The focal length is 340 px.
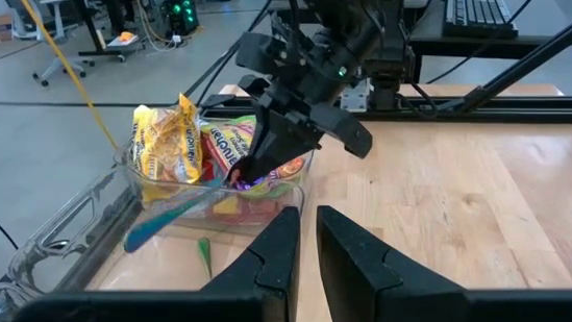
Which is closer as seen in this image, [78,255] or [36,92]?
[78,255]

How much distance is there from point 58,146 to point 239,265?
2.848 m

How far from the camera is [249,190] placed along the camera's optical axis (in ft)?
1.345

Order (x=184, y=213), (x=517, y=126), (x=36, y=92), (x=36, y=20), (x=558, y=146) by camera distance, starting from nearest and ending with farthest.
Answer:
(x=184, y=213), (x=558, y=146), (x=517, y=126), (x=36, y=20), (x=36, y=92)

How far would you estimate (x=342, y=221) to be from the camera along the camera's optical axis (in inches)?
3.66

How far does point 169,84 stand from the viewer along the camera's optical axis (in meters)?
3.175

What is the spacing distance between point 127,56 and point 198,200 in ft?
13.795

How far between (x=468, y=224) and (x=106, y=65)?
425.1cm

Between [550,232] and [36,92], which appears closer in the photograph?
[550,232]

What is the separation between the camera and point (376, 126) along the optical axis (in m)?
0.642

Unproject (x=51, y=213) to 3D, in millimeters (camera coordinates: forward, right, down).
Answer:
(1789, -1289, 286)

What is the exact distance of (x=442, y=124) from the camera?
632 millimetres

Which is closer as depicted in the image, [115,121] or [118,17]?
[115,121]

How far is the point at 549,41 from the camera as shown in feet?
1.795

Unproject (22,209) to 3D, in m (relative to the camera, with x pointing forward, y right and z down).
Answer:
(1.829, -1.490, 0.277)

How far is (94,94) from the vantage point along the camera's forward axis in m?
3.121

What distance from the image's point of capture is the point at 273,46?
28.4 centimetres

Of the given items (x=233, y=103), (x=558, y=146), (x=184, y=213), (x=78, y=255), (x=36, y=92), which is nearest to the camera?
(x=78, y=255)

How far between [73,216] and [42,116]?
3139mm

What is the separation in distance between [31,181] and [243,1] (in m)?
4.478

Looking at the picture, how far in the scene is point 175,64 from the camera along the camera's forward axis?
3645 millimetres

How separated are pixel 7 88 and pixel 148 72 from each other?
1.564 meters

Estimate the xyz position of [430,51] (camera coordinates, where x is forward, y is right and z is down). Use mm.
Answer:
(860, 365, -277)
